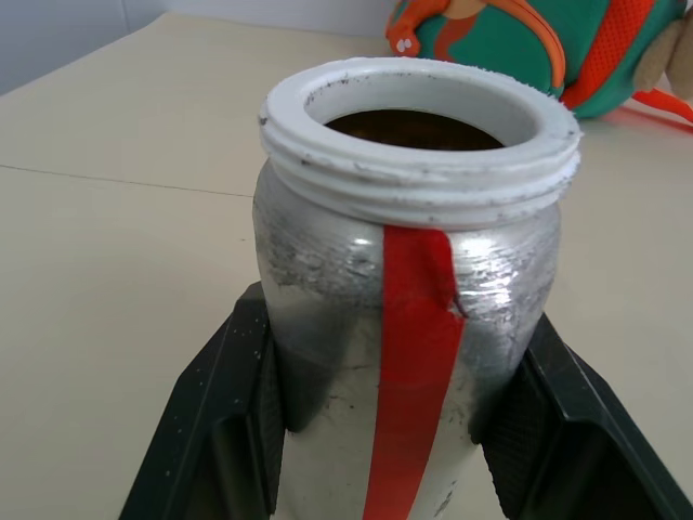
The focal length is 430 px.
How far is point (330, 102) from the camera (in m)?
0.07
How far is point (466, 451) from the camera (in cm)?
7.4
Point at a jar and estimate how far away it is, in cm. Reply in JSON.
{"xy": [417, 315], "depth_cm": 5.4}
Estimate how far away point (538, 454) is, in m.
0.06
